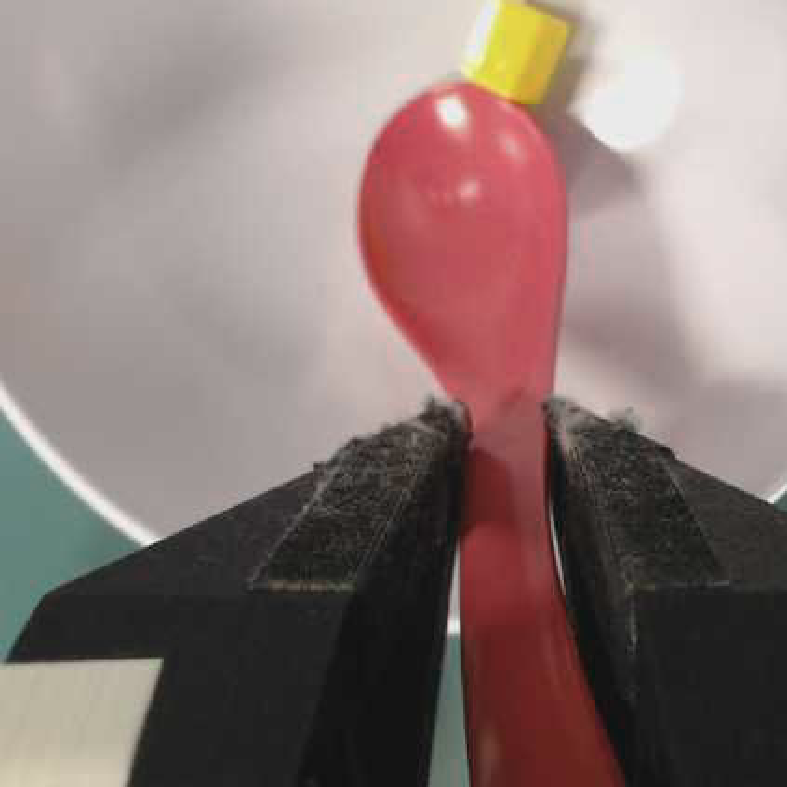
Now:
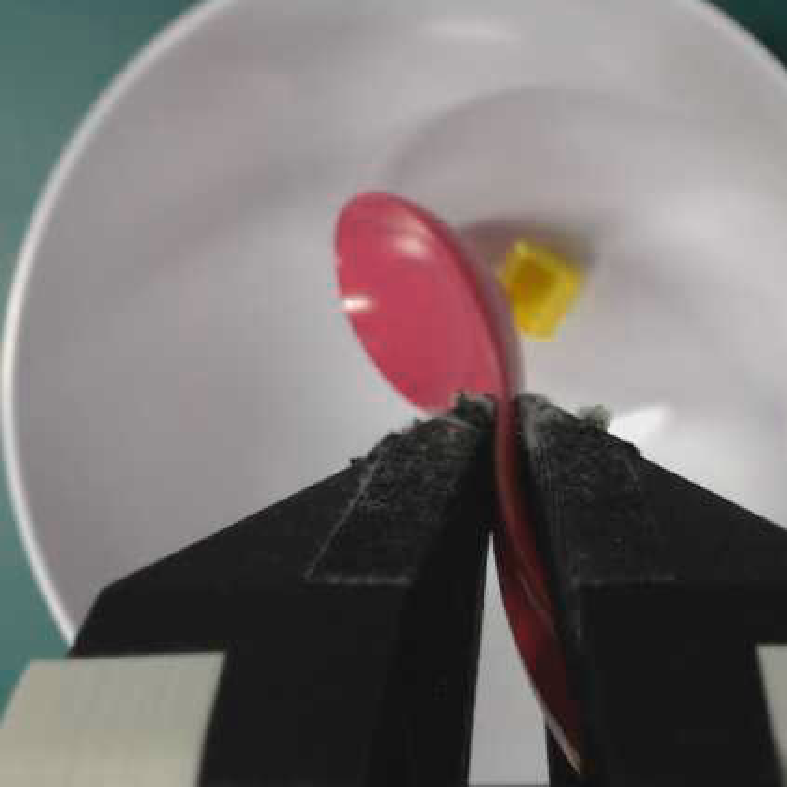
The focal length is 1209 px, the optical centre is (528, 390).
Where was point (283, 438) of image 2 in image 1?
[230, 165]
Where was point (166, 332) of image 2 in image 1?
[82, 37]
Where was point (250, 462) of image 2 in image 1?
[193, 192]
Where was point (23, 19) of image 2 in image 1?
out of view
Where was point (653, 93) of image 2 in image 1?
out of view
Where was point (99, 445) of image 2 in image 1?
[12, 171]
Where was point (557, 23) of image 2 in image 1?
out of view
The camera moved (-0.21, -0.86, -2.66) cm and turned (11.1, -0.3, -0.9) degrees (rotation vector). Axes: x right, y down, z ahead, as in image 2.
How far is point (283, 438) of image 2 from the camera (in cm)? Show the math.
Same point in image 1: (230, 165)
Lens distortion: small
With the camera's turn undone = (230, 165) rotated by (-11.1, 0.3, 0.9) degrees = (243, 397)
Parallax in y = 397 − 438 = -41 px
Pixels from centre = 397 − 390 = 7 px
Depth = (focal length × move down − pixels from centre × move ahead) ÷ parallax = (1209 × (-0.86) − 7 × (-2.66)) ÷ (-41) = (-1039.74 − (-18.62)) ÷ (-41) = -1021.12 ÷ (-41) = 24.9 cm
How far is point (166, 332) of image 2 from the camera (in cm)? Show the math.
Same point in image 1: (82, 37)
Lens distortion: small
With the camera's turn undone = (82, 37) rotated by (-11.1, 0.3, 0.9) degrees = (109, 274)
Parallax in y = 274 − 332 = -58 px
Pixels from centre = 274 − 390 = -116 px
Depth = (focal length × move down − pixels from centre × move ahead) ÷ parallax = (1209 × (-0.86) − (-116) × (-2.66)) ÷ (-58) = (-1039.74 − 308.56) ÷ (-58) = -1348.3 ÷ (-58) = 23.2 cm
